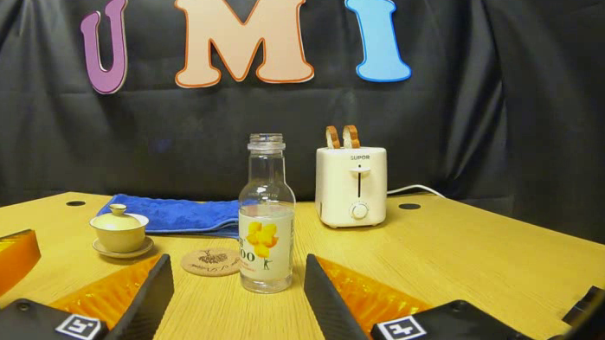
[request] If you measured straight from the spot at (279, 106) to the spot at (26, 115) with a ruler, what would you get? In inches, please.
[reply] Close to 36.8 inches.
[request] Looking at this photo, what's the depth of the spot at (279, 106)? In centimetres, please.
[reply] Maybe 69.6 centimetres.
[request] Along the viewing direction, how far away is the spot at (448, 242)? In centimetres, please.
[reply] I'd say 41.7 centimetres.
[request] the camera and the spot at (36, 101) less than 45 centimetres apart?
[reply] No.
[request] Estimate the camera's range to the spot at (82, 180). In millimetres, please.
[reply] Roughly 686 millimetres from the viewpoint.
